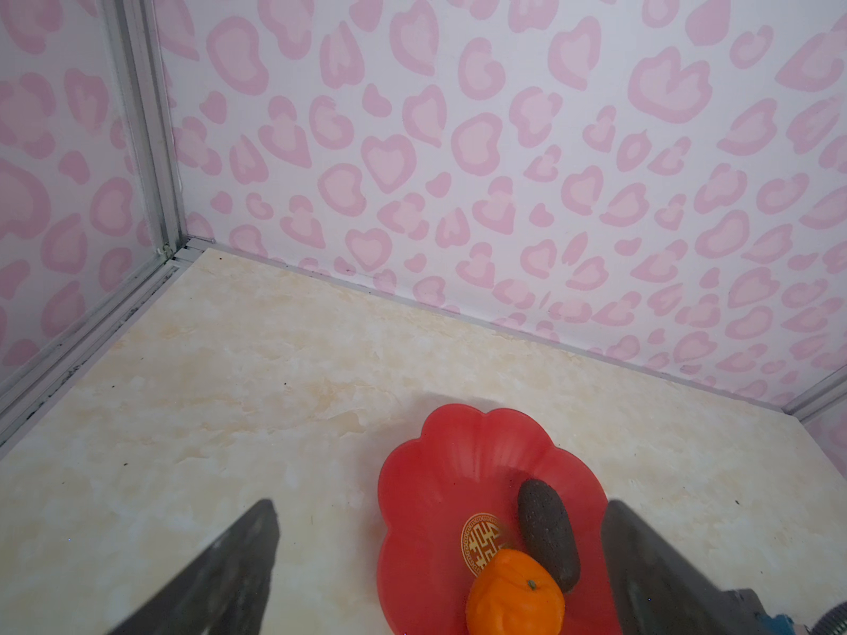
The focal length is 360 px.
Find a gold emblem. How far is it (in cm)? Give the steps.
Pixel: (482, 541)
Opposite edges: (462, 556), (502, 523)
Size in the image = √((502 - 462)² + (556 - 523)²) = 52 px
True size ≈ 5.3 cm
Depth = focal length · true size / size in the image = 360 · 5.3 / 52 = 36.7 cm
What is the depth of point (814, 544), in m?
0.49
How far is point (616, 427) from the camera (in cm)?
53.0
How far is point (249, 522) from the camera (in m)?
0.08
